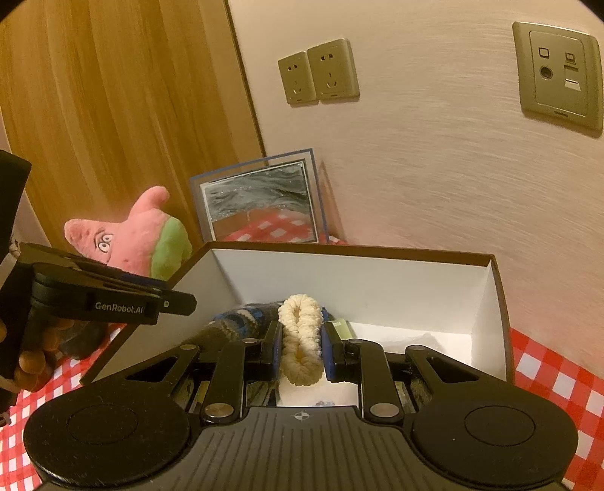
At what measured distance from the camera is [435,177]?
293mm

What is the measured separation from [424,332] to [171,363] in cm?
29.5

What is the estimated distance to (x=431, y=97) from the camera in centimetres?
24.1

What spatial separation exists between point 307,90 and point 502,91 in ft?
0.972

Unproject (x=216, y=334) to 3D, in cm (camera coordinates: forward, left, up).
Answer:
(26.4, 8.4, -7.2)

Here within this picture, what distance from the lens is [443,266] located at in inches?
9.60

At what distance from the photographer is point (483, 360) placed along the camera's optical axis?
0.203m

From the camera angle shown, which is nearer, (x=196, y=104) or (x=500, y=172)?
(x=500, y=172)

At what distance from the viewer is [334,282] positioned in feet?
1.028

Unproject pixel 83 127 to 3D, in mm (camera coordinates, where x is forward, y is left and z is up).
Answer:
(353, 394, 244)

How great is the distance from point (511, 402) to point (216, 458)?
6.9 centimetres

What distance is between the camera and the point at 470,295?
0.813 ft

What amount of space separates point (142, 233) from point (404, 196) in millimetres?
401

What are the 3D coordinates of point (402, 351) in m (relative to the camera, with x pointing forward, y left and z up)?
(0.294, -0.115, -0.102)

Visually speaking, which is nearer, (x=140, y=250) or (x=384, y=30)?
(x=384, y=30)

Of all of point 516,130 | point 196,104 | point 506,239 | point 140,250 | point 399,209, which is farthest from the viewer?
point 196,104

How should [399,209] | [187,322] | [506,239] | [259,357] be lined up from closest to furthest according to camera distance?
[259,357]
[506,239]
[187,322]
[399,209]

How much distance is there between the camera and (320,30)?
0.974 feet

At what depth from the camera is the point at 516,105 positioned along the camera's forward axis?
168 millimetres

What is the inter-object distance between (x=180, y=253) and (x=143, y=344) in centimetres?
21.9

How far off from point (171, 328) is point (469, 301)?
33.6cm

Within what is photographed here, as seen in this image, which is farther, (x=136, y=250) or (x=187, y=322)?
(x=136, y=250)

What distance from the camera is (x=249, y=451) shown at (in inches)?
1.75
